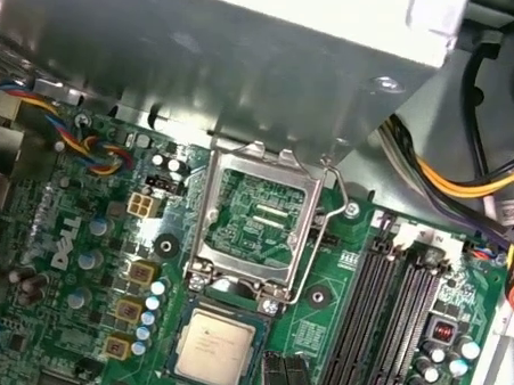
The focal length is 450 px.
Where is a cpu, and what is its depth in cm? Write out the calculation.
Location: (212, 344)
Opposite edges: (180, 338), (249, 362)
Span in pixels = √((249 − 180)² + (362 − 338)²) = 73 px
Physical span ≈ 3.4 cm
Distance = focal length × physical span / span in pixels = 450 × 3.4 / 73 = 21.0 cm
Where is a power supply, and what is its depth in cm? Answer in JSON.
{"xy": [244, 18], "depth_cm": 7.4}
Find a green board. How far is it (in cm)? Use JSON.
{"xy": [73, 293], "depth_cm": 21.4}
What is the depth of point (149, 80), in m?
0.146
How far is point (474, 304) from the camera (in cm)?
21.0
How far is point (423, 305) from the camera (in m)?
0.206
